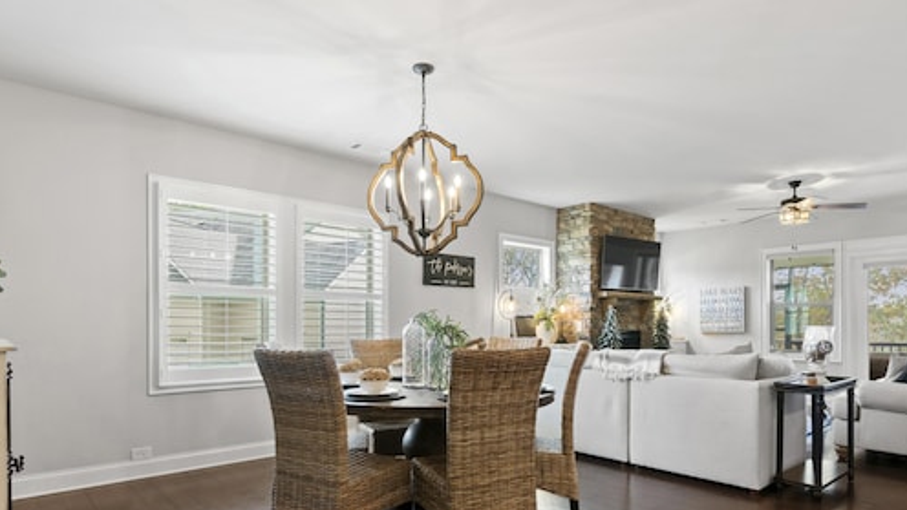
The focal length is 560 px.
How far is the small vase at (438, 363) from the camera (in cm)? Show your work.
Opposite edges: (439, 336), (437, 391)
True size: about 31.5 cm
Size in pixels = sqrt((439 - 437)^2 + (391 - 336)^2) = 55 px
Distance from the camera = focal length * true size / size in pixels = 560 * 31.5 / 55 = 320.7 cm
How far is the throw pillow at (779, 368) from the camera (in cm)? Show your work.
Opposite edges: (757, 366), (795, 366)
True size: about 26.9 cm
Size in pixels = 795 - 757 = 38 px
Distance from the camera = focal length * true size / size in pixels = 560 * 26.9 / 38 = 396.4 cm
